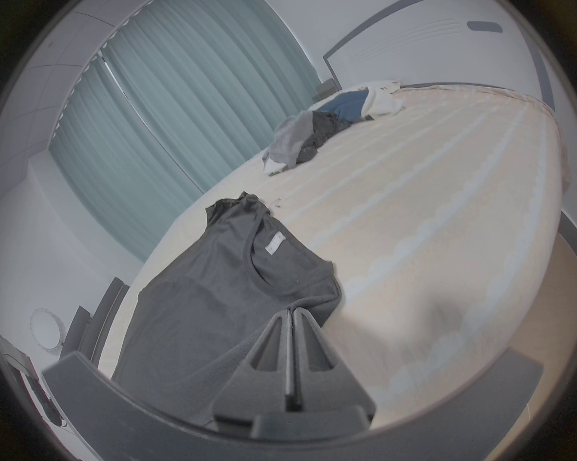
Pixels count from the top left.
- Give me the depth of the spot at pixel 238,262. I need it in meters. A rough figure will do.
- The camera is separated from the spot at pixel 238,262 by 0.23 meters.
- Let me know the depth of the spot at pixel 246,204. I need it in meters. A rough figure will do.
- The spot at pixel 246,204 has a depth from the camera of 0.31 meters.
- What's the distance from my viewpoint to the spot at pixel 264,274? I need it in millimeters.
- From the viewpoint of this photo, the spot at pixel 264,274 is 176 millimeters away.
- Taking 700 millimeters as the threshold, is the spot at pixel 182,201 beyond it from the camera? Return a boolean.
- True
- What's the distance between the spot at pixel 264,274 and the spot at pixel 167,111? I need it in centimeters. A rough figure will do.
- The spot at pixel 264,274 and the spot at pixel 167,111 are 193 centimeters apart.
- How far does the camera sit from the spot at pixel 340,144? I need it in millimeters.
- The spot at pixel 340,144 appears at a camera distance of 367 millimeters.
